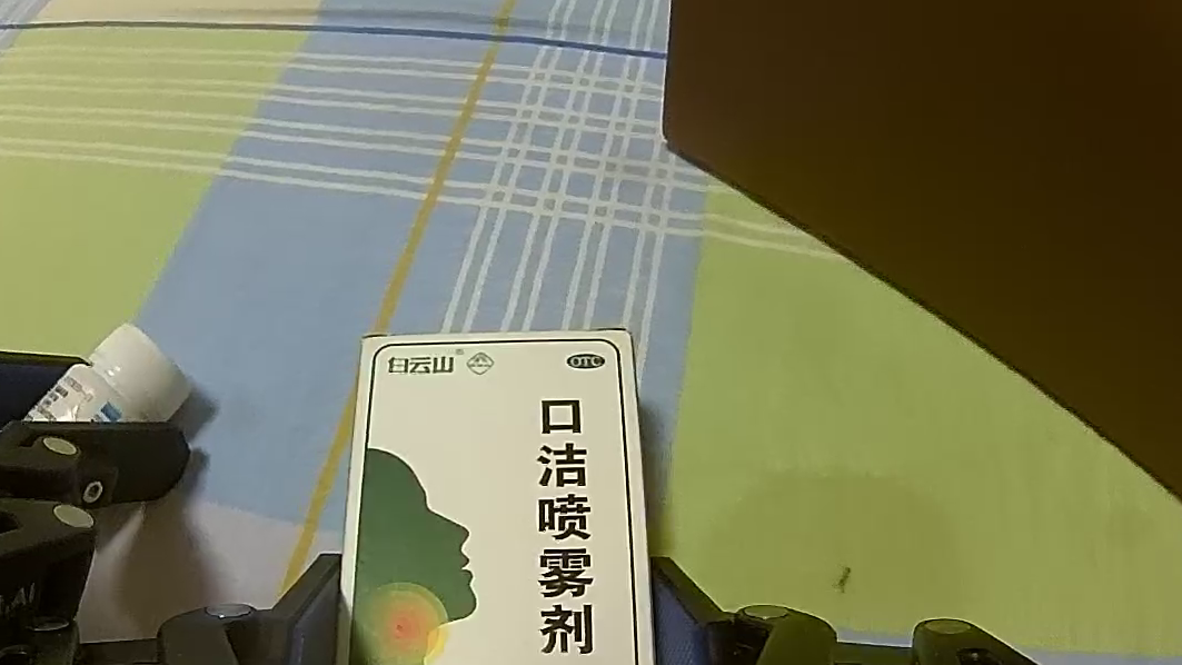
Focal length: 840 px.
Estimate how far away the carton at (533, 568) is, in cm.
13.5
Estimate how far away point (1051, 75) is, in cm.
12.7
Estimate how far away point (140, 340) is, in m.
0.183
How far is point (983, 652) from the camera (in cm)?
7.7
